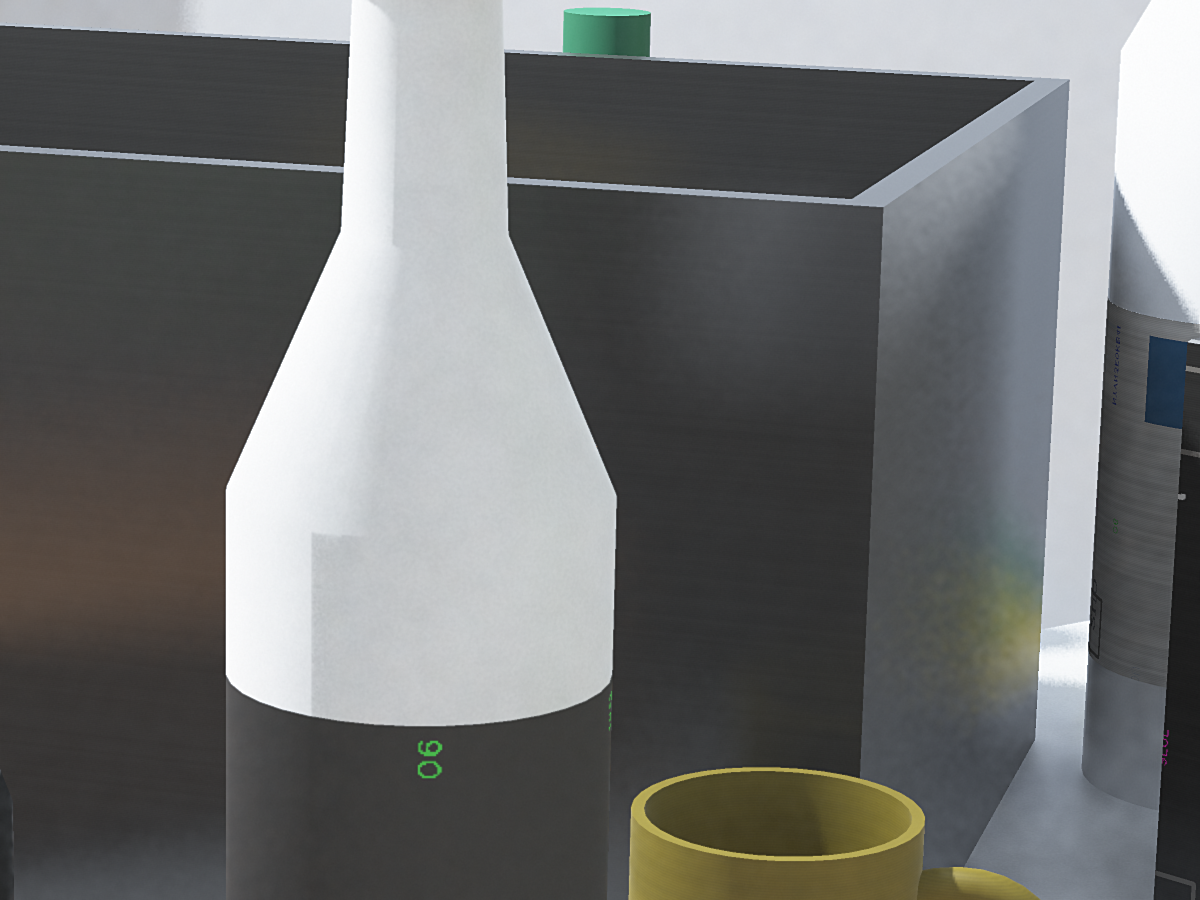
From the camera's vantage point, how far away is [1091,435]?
11.943 ft

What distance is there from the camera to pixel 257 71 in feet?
3.834

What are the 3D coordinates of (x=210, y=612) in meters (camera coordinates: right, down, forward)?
(-0.100, 0.042, 0.892)

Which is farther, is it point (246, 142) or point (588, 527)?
point (246, 142)

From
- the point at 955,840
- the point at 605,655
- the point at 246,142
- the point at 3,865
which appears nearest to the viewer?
the point at 3,865

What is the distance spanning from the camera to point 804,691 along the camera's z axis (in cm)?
85.1

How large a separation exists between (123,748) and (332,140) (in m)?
0.319

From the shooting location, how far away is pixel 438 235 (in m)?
0.647

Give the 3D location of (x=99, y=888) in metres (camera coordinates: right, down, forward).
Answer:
(-0.133, 0.116, 0.917)

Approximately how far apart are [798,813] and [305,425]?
233mm

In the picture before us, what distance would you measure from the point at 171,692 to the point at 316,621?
0.263m

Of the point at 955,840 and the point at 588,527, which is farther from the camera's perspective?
the point at 955,840

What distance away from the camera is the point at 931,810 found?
3.148 ft

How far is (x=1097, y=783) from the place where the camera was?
1.101m

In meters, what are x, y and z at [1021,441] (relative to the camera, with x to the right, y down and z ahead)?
(0.130, -0.003, 1.066)

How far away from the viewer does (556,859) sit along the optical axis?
0.663 metres

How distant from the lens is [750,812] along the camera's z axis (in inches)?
32.92

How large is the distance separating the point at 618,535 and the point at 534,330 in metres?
0.204

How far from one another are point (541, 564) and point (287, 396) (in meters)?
0.058

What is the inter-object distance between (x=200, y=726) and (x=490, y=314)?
281 mm

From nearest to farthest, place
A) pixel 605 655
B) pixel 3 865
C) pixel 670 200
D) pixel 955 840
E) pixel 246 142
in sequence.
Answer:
pixel 3 865 → pixel 605 655 → pixel 670 200 → pixel 955 840 → pixel 246 142

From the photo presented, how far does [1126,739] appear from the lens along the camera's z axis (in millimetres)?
1085
